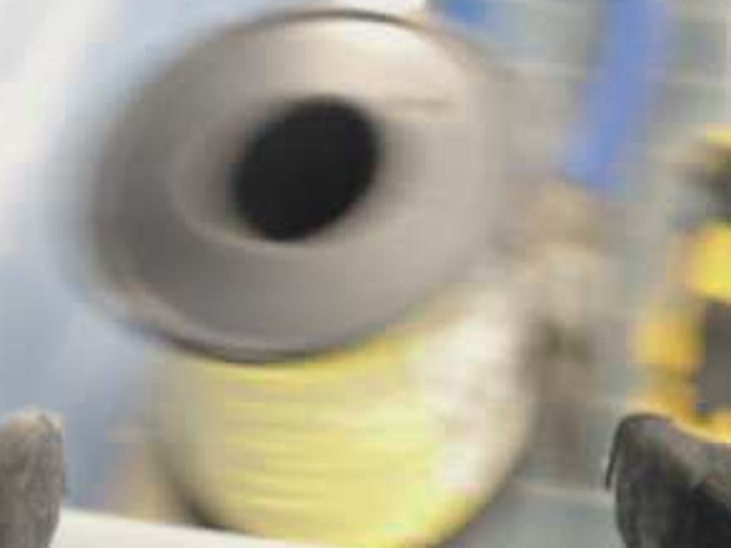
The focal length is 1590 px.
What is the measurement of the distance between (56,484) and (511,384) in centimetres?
16.1

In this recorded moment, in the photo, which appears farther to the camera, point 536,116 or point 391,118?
point 536,116

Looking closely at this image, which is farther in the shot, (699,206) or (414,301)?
(699,206)

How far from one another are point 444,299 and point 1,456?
0.127 metres

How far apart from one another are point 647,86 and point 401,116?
0.434ft

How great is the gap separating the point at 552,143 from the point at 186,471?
131 mm

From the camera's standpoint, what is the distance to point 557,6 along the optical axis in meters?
0.421

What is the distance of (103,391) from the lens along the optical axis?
1.164 ft

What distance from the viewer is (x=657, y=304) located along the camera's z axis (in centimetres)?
35.8

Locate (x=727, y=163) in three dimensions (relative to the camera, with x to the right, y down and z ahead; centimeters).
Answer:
(8.0, -2.4, 36.0)

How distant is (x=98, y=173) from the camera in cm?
28.3

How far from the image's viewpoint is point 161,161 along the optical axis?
284 mm

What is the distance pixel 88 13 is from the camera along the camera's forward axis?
0.342 meters

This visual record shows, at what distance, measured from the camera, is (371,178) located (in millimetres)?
290

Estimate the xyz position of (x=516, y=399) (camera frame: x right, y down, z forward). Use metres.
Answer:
(0.030, 0.025, 0.320)

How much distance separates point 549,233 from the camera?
14.20 inches

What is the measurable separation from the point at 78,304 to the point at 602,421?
11.7 cm

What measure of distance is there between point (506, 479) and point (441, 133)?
0.261 ft

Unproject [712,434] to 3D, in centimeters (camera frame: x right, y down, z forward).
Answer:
(6.7, 3.1, 30.9)

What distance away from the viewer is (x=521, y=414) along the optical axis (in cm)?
32.4
